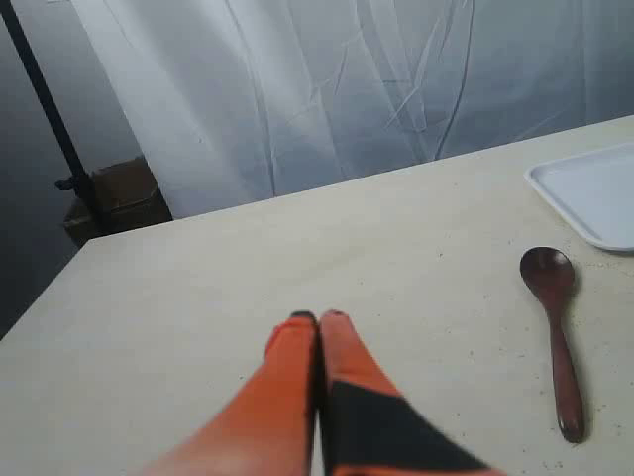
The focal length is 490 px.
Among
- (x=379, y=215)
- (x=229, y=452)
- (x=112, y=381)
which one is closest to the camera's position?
(x=229, y=452)

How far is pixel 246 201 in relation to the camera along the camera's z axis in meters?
0.865

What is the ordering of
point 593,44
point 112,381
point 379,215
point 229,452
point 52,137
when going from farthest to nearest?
point 52,137, point 593,44, point 379,215, point 112,381, point 229,452

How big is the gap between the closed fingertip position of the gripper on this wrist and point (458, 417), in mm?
239

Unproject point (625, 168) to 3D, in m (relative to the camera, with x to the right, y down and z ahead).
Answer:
(0.333, -0.052, 0.530)

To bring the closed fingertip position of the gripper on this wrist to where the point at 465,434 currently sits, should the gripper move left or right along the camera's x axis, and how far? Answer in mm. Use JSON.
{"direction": "right", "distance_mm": 91}

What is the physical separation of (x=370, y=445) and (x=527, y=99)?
795mm

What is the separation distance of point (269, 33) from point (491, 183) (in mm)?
397

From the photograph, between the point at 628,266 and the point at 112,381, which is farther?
the point at 112,381

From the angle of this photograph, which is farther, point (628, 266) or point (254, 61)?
point (254, 61)

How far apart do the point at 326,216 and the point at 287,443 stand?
1.807 ft

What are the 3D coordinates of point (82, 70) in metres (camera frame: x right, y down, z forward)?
(-0.392, -0.244, 0.830)

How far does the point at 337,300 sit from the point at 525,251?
0.178 meters

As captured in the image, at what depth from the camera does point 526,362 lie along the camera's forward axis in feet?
1.123

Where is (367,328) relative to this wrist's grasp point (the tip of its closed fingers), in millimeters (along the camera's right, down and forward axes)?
(42, 63, 294)

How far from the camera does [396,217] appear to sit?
56.6 centimetres

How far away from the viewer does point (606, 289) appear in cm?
38.2

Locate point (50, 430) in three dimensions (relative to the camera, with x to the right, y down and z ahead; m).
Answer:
(-0.220, 0.178, 0.409)

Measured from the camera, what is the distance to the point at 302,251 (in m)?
0.555

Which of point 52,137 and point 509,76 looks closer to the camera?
point 509,76

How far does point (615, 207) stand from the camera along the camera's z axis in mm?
471

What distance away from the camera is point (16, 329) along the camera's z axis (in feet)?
1.877

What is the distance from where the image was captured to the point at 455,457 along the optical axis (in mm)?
64

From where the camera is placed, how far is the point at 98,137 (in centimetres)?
91.5

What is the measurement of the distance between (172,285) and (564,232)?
41.6 cm

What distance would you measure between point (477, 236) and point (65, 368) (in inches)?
16.74

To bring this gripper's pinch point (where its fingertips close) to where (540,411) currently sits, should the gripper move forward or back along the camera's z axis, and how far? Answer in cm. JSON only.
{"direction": "forward", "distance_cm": 18.8}
